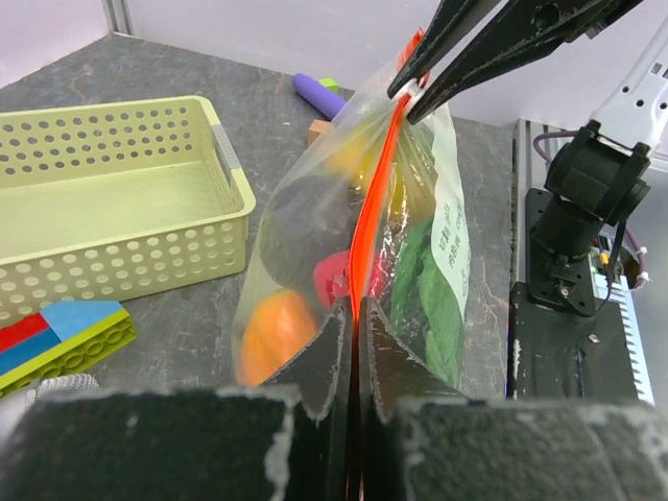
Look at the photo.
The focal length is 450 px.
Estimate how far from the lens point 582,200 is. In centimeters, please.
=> 42.1
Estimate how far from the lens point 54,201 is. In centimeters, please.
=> 48.9
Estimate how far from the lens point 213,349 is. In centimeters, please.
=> 38.6
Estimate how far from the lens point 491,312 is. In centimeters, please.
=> 44.2
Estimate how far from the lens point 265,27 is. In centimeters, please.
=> 75.6
